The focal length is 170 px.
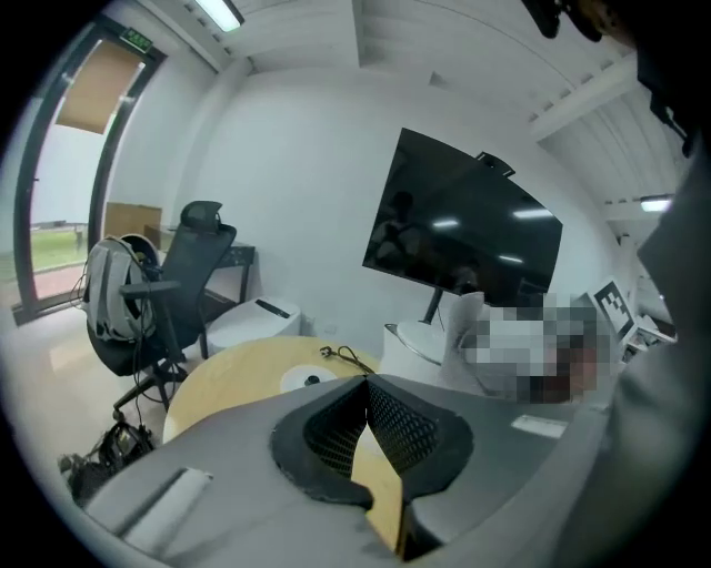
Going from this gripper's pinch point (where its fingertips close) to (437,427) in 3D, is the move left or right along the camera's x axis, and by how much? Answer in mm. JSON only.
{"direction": "right", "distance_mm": 21}

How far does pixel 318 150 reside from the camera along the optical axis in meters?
1.024

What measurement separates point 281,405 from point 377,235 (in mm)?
704

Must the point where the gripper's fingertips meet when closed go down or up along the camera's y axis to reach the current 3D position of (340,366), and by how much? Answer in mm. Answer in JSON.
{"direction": "down", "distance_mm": 184}

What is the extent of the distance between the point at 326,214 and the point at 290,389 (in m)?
1.085

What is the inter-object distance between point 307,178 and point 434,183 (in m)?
0.893

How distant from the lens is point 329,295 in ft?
4.010

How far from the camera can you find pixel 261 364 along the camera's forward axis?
0.360m

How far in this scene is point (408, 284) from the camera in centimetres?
117.6

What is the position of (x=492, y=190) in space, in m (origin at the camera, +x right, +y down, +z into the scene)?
(0.667, -0.475, 0.641)

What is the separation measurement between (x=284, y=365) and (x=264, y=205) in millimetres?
1221

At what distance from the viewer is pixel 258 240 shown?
1173 millimetres

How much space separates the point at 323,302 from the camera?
48.61 inches

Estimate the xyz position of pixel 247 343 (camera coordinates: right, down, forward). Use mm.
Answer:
(-315, 166, 406)

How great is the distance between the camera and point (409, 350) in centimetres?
21.9

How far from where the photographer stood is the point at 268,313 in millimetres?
1003

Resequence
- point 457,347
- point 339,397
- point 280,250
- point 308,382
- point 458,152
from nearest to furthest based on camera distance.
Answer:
point 339,397 → point 457,347 → point 308,382 → point 458,152 → point 280,250

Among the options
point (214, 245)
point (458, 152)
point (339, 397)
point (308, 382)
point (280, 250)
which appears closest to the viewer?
point (339, 397)

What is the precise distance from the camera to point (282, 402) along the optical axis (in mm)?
68

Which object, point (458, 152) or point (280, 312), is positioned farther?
point (280, 312)

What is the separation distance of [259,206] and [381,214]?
102.2cm

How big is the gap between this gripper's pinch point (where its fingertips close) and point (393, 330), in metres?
0.158

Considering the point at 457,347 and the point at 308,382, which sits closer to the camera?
the point at 457,347

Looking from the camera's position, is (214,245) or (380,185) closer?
(214,245)

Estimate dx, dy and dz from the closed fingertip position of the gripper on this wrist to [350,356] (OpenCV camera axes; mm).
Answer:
(-35, 171, 387)

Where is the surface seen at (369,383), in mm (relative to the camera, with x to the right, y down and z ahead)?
(6, 62, 96)

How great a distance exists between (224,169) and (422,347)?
188.7 cm
